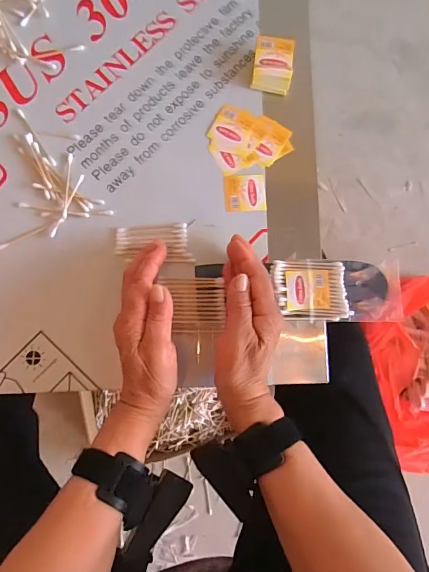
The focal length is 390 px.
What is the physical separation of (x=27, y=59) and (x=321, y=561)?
0.528 m

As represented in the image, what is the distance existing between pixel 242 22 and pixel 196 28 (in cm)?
5.1

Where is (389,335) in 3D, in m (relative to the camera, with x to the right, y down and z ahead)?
(0.312, 0.088, 0.696)

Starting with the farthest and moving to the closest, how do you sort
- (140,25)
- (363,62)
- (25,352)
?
(363,62) → (140,25) → (25,352)

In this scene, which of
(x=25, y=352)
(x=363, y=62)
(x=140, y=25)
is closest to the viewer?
(x=25, y=352)

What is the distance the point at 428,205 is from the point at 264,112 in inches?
25.80

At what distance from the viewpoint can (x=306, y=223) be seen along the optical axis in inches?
16.37

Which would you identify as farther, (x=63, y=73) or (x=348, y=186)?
(x=348, y=186)

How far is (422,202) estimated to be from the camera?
35.90 inches

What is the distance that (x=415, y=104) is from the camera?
0.916 metres

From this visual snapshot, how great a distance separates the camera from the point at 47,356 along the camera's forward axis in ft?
1.263

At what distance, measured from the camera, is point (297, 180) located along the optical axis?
423 millimetres

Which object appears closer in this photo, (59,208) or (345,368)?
(59,208)

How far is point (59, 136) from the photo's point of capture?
0.406 m

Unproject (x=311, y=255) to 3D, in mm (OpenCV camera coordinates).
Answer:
(101, -32, 408)

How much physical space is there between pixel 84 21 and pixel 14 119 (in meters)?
0.132

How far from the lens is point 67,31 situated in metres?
0.420

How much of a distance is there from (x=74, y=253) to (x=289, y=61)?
0.981ft

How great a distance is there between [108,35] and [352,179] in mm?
661

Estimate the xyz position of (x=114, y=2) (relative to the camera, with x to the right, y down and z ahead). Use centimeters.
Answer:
(-11.0, -30.9, 42.6)

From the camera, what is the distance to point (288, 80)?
414mm

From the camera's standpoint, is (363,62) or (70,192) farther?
(363,62)

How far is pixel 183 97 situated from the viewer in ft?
1.382
